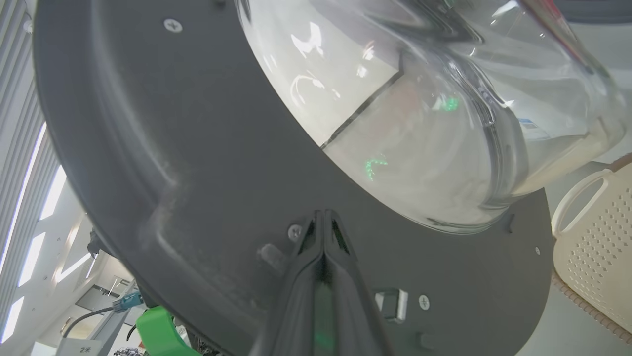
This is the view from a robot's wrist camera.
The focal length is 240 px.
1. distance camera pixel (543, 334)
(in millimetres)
379mm
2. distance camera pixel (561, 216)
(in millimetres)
326mm
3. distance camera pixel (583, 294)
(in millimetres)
328mm
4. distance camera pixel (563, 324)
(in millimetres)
368mm
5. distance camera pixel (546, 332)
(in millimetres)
376mm
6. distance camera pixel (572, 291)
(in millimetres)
327mm
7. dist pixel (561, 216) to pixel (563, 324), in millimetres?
197mm
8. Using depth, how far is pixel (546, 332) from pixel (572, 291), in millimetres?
105mm
